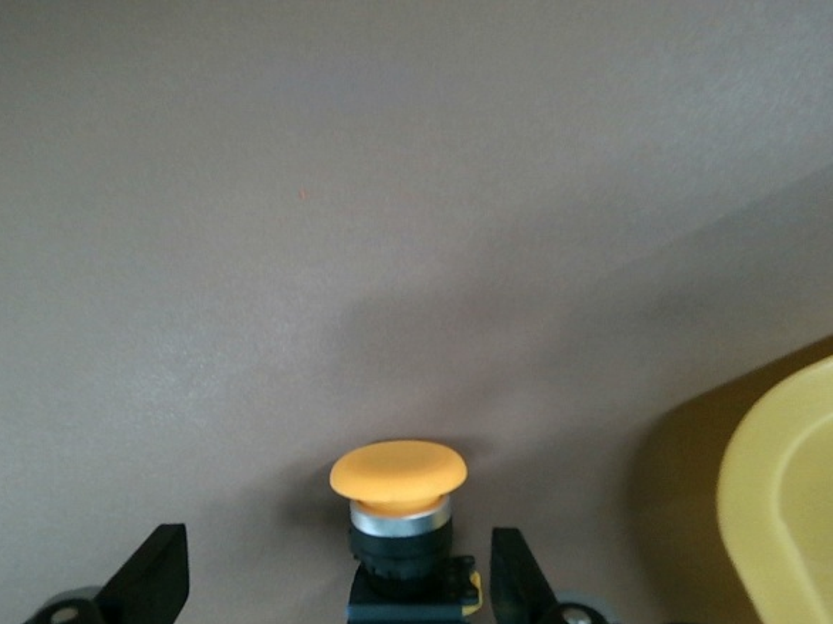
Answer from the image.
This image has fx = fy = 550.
Question: To fix the centring error on the yellow tray at pixel (774, 496), should the camera be rotated left or right?
Answer: Right.

Question: For the yellow tray at pixel (774, 496) to come early in a sideways sweep across the picture, which side should the sweep start on, left or right?
Answer: Right.

